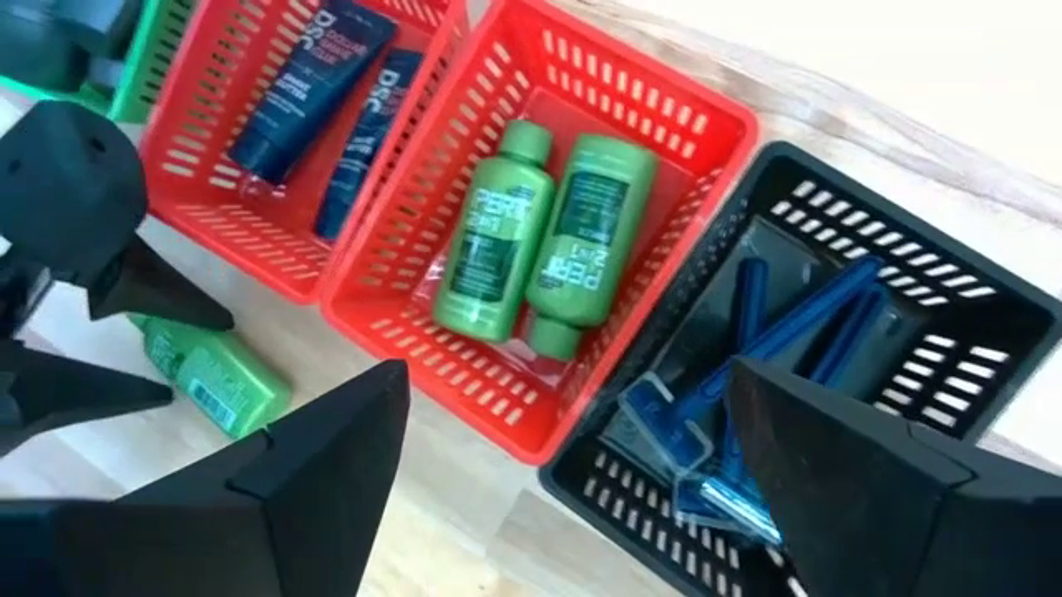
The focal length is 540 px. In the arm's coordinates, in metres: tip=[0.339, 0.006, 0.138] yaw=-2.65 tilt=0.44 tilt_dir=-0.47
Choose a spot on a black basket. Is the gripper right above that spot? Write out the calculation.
Black basket: pixel (989, 320)
Where the gripper would land: (621, 347)
Offset right in the image ≈ 0.128 m
Offset up in the image ≈ 0.011 m
Image right, in the arm's axes = (cos(yaw), sin(yaw)) = (cos(-2.65), sin(-2.65)) = (-0.882, -0.472)
Image up, in the arm's axes = (-sin(yaw), cos(yaw)) = (0.472, -0.882)
Move = offset right × image right + offset up × image up = 0.128 × (-0.882, -0.472) + 0.011 × (0.472, -0.882) = (-0.108, -0.070) m
Target = tip + move = (0.339, 0.006) + (-0.108, -0.070) = (0.231, -0.064) m
Distance to move = √((-0.108)² + (-0.070)²) = 0.129 m
Lined up (within 0.02 m)? 0.129 ≥ 0.02, so no
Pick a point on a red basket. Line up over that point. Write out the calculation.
Red basket: pixel (543, 72)
Where the gripper would land: (621, 347)
Offset right in the image ≈ -0.040 m
Offset up in the image ≈ 0.120 m
Image right, in the arm's axes = (cos(yaw), sin(yaw)) = (cos(-2.65), sin(-2.65)) = (-0.882, -0.472)
Image up, in the arm's axes = (-sin(yaw), cos(yaw)) = (0.472, -0.882)
Move = offset right × image right + offset up × image up = -0.040 × (-0.882, -0.472) + 0.120 × (0.472, -0.882) = (0.092, -0.087) m
Target = tip + move = (0.339, 0.006) + (0.092, -0.087) = (0.431, -0.081) m
Distance to move = √(0.092² + (-0.087)²) = 0.127 m
Lined up before the move (within 0.02 m)? 0.127 ≥ 0.02, so no
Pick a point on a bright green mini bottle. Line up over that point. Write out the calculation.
Bright green mini bottle: pixel (211, 367)
Where the gripper would land: (621, 347)
Offset right in the image ≈ -0.208 m
Offset up in the image ≈ -0.019 m
Image right, in the arm's axes = (cos(yaw), sin(yaw)) = (cos(-2.65), sin(-2.65)) = (-0.882, -0.472)
Image up, in the arm's axes = (-sin(yaw), cos(yaw)) = (0.472, -0.882)
Move = offset right × image right + offset up × image up = -0.208 × (-0.882, -0.472) + (-0.019) × (0.472, -0.882) = (0.174, 0.115) m
Target = tip + move = (0.339, 0.006) + (0.174, 0.115) = (0.513, 0.121) m
Distance to move = √(0.174² + 0.115²) = 0.209 m
Lined up before the move (within 0.02 m)? 0.209 ≥ 0.02, so no
